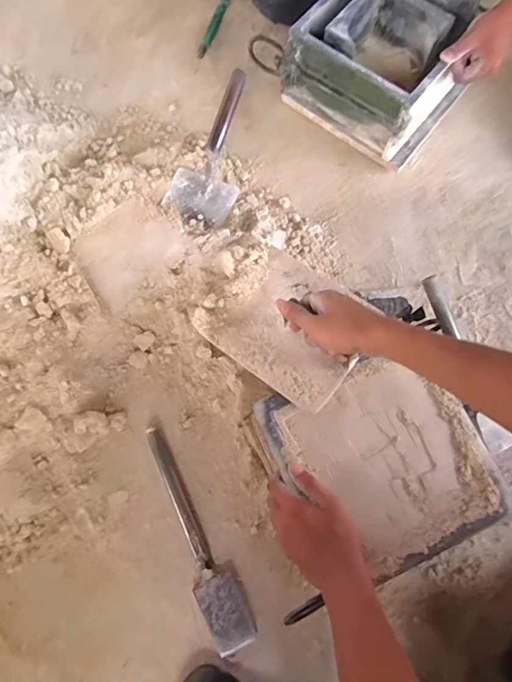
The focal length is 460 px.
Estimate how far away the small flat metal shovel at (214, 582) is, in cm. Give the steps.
Edges: (148, 429), (242, 648)
True size ≈ 32.7 cm
Size in the image = √((242 − 148)² + (648 − 429)²) = 238 px
Distance = focal length × true size ÷ size in the image = 460 × 32.7 ÷ 238 = 63.2 cm
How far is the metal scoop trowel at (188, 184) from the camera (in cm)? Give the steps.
Edges: (242, 70), (165, 207)
True size ≈ 24.6 cm
Size in the image = √((242 − 165)² + (207 − 70)²) = 157 px
Distance = focal length × true size ÷ size in the image = 460 × 24.6 ÷ 157 = 72.1 cm
